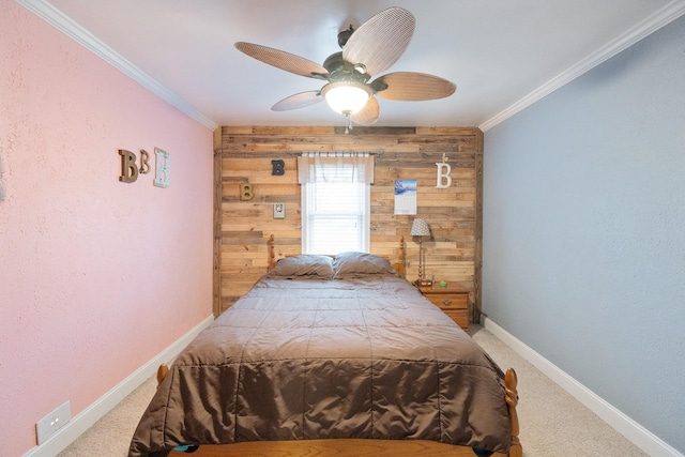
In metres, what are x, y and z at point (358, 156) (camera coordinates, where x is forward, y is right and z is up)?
(3.71, 0.18, 0.85)

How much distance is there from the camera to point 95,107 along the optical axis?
78.7 inches

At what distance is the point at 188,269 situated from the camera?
3.23m

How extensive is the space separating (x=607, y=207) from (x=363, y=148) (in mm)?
2413

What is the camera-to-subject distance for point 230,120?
3545 millimetres

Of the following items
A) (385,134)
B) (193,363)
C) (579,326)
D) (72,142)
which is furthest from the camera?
(385,134)

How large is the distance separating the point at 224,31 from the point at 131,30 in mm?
553

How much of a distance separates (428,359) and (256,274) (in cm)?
270

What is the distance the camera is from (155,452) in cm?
146

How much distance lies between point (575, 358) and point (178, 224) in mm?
3511

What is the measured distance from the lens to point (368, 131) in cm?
374

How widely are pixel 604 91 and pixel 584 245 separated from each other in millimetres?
1038

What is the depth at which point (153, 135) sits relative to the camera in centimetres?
262

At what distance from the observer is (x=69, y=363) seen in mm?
1814

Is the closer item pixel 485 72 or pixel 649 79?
pixel 649 79

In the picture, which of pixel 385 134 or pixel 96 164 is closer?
pixel 96 164

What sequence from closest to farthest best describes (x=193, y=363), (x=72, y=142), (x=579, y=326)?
1. (x=193, y=363)
2. (x=72, y=142)
3. (x=579, y=326)

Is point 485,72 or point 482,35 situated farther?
point 485,72

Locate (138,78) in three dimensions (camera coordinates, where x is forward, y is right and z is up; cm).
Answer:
(237, -154, 113)

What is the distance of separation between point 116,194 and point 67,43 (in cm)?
91

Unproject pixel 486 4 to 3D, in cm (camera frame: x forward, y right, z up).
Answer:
(161, 74, 115)

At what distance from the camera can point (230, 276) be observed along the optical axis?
3809mm

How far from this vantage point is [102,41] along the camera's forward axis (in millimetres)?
1963
